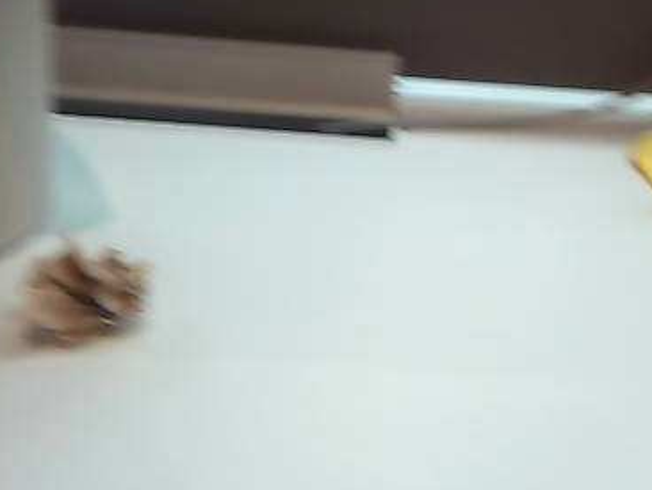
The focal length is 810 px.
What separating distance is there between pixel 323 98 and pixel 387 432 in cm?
48.0

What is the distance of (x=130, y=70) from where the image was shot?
0.801 m

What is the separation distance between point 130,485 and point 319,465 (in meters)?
0.075

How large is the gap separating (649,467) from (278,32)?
580mm

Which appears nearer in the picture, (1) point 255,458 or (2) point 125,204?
(1) point 255,458

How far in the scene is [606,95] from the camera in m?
0.797

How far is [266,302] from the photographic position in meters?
0.462

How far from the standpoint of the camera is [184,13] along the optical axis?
798 millimetres

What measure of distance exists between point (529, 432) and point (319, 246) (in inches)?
8.03

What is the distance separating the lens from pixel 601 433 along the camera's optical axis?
14.21 inches

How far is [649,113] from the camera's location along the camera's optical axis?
2.618ft

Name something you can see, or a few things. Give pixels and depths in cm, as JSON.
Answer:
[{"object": "wad", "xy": [81, 293], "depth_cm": 42.8}]

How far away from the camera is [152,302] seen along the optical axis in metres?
0.460

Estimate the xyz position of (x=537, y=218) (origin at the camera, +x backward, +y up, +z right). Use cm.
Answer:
(-56.8, 1.9, 15.1)

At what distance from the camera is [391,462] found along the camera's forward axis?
345 mm

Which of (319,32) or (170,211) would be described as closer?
(170,211)

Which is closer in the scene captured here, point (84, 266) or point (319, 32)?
point (84, 266)

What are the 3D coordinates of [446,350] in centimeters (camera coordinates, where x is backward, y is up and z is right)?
(-41.9, -5.5, 6.3)
